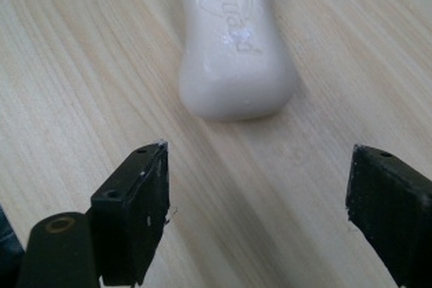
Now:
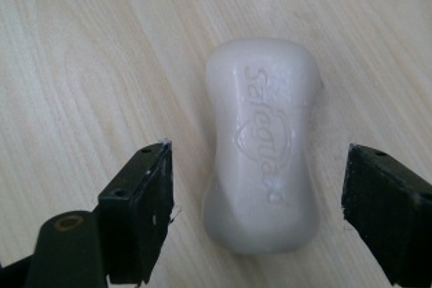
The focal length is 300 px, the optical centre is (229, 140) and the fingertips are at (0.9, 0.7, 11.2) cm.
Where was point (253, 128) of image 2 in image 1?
out of view
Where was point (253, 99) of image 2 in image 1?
out of view
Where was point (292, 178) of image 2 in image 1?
[258, 28]
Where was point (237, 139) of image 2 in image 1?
[200, 2]
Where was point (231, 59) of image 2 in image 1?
out of view
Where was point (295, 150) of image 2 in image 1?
[257, 5]
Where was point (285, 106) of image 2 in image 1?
out of view
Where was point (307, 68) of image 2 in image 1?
out of view
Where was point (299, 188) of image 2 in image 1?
[266, 37]
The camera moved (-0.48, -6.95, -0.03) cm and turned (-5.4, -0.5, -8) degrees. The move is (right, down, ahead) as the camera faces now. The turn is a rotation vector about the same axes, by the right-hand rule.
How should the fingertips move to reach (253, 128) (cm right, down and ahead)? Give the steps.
Match in image 1: out of view, so can't triangulate
Depth ≈ 11.7 cm
Right of the camera = (x − centre x) × depth / focal length = (253 − 229) × 11.7 / 300 = 0.9 cm
Down from the camera = (y − centre y) × depth / focal length = (128 − 140) × 11.7 / 300 = -0.5 cm
From the fingertips = (right, down, depth) − fingertips = (0.9, -0.5, 11.7) − (0.9, 0.7, 11.2) = (0.0, -1.2, 0.5) cm
Between the fingers? maybe
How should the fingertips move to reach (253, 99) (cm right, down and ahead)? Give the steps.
Match in image 1: out of view, so can't triangulate
Depth ≈ 11.8 cm
Right of the camera = (x − centre x) × depth / focal length = (253 − 229) × 11.8 / 300 = 0.9 cm
Down from the camera = (y − centre y) × depth / focal length = (99 − 140) × 11.8 / 300 = -1.6 cm
From the fingertips = (right, down, depth) − fingertips = (0.9, -1.6, 11.8) − (0.9, 0.7, 11.2) = (0.0, -2.3, 0.6) cm
Between the fingers? no
